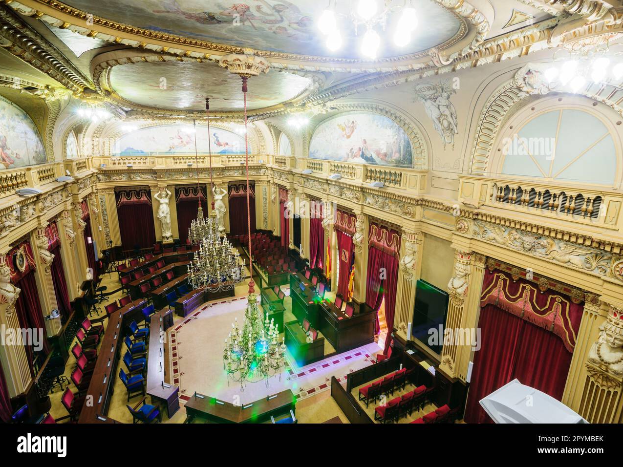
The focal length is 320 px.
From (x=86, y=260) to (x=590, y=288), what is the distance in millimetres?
13948

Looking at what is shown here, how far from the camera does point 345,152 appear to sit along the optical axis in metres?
10.8

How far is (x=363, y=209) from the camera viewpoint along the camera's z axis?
9.45 m

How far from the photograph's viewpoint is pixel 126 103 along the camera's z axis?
9.15 meters

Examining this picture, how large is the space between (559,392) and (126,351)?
33.4ft

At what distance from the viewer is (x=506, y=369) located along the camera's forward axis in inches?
230

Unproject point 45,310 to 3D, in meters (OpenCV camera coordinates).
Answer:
(-6.94, 2.02, 8.38)

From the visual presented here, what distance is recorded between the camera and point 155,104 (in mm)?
10027

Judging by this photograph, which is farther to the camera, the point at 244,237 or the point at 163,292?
the point at 244,237

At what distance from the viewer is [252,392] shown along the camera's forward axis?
7768 millimetres

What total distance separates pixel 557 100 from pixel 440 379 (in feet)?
18.9

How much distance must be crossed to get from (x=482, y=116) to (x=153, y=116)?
424 inches

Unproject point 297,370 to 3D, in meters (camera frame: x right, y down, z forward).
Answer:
(-0.37, 3.68, 8.69)

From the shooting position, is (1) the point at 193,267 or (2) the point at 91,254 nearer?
(1) the point at 193,267

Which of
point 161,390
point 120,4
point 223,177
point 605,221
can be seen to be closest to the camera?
point 120,4

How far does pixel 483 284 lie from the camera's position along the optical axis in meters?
6.25

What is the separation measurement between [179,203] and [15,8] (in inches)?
555

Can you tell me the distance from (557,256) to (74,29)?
6.87 metres

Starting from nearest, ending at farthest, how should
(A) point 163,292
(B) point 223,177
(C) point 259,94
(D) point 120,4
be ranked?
(D) point 120,4
(C) point 259,94
(A) point 163,292
(B) point 223,177

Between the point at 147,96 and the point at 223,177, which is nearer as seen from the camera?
the point at 147,96

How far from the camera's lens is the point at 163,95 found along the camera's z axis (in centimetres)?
848

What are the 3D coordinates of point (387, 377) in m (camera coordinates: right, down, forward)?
(1.78, 3.39, 7.58)

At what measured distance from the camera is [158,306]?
11190 millimetres
